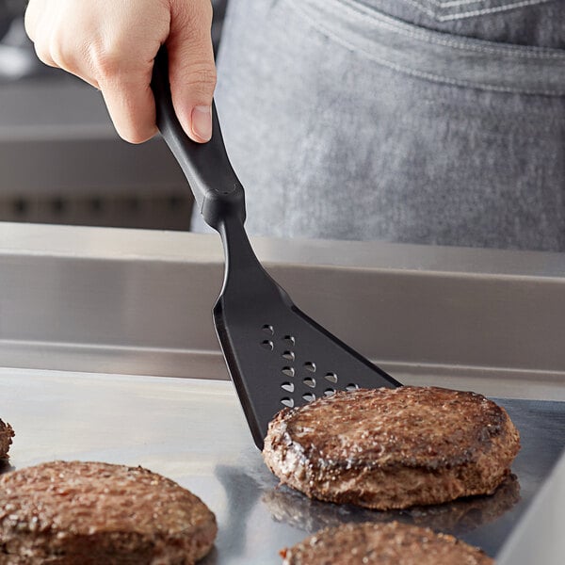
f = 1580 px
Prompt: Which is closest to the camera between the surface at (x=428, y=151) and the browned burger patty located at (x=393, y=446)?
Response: the browned burger patty located at (x=393, y=446)

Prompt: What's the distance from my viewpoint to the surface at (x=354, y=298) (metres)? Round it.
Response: approx. 0.77 metres

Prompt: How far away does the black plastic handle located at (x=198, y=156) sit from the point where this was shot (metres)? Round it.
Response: approx. 0.72 metres

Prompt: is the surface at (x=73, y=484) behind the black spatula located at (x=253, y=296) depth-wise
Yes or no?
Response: no

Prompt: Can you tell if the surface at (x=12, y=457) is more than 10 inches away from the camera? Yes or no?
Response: yes

